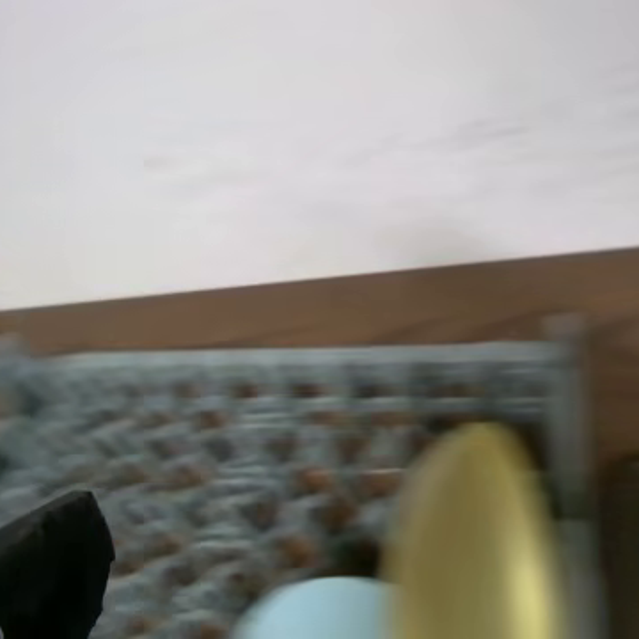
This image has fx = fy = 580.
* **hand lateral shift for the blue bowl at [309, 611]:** 3.2cm left.
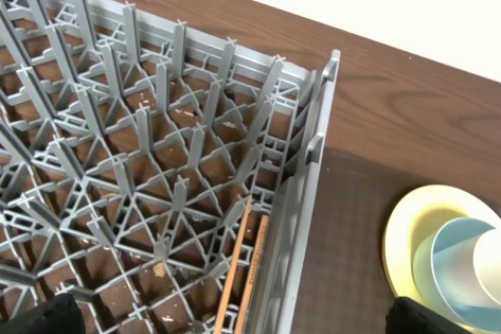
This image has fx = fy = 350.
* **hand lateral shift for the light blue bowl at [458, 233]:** 24.2cm right.
